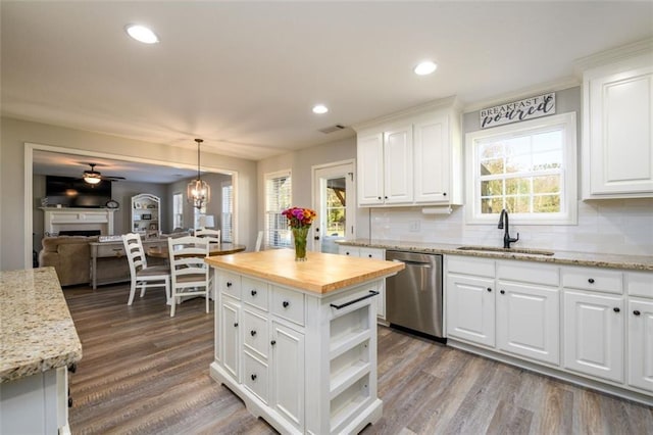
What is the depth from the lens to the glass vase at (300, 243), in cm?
209.4
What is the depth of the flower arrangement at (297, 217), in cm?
205.7
